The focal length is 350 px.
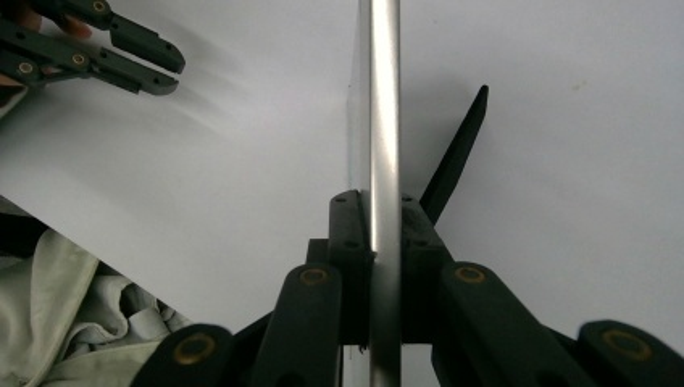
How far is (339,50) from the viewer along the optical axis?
226mm

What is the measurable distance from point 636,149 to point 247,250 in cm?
24.2

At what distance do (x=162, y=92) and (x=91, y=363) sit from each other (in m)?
0.222

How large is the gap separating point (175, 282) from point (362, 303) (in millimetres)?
214

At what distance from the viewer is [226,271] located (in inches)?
9.46

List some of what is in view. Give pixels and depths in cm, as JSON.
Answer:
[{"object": "slim black prop leg", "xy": [455, 157], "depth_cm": 20.5}]

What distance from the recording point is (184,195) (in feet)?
0.809

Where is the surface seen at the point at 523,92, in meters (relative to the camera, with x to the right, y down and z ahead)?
(0.107, -0.059, 0.206)

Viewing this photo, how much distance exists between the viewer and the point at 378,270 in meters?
0.076

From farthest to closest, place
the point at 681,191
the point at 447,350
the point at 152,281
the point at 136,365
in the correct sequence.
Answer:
the point at 136,365 > the point at 152,281 > the point at 681,191 > the point at 447,350

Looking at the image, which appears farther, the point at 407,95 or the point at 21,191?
the point at 21,191

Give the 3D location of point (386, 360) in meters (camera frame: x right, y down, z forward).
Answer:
(0.009, 0.035, 0.074)

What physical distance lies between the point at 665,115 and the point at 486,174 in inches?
3.92

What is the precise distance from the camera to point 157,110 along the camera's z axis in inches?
9.85

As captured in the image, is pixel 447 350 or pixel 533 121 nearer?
pixel 447 350

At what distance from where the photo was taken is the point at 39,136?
0.268 metres

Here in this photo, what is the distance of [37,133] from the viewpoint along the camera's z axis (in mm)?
268

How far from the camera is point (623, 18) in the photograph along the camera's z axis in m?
0.197
